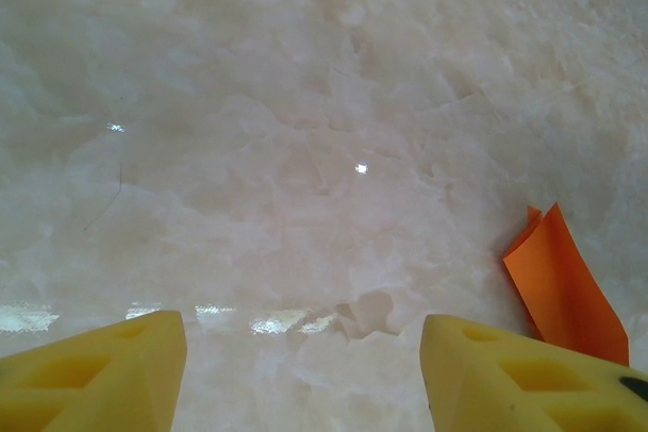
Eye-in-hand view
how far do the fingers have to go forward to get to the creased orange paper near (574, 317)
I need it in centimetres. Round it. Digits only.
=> 16
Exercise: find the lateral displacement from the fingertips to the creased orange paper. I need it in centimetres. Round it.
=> 20 to the right
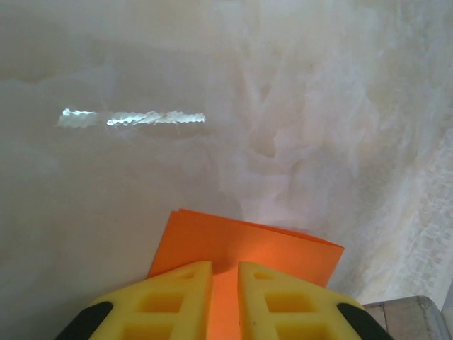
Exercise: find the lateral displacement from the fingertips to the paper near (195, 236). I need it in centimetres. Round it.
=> 1 to the left
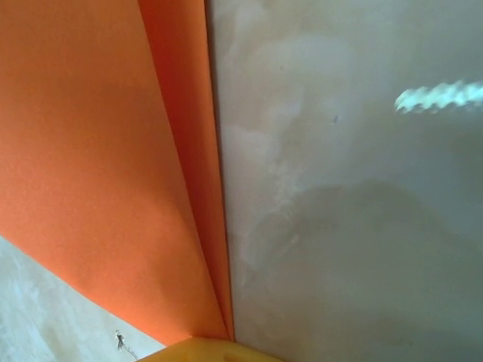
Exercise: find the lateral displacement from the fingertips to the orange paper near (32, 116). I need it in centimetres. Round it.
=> 4 to the left
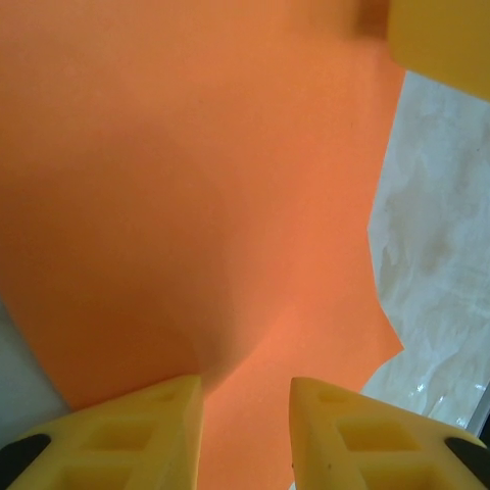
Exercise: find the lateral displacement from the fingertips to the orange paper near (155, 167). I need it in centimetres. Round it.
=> 2 to the left
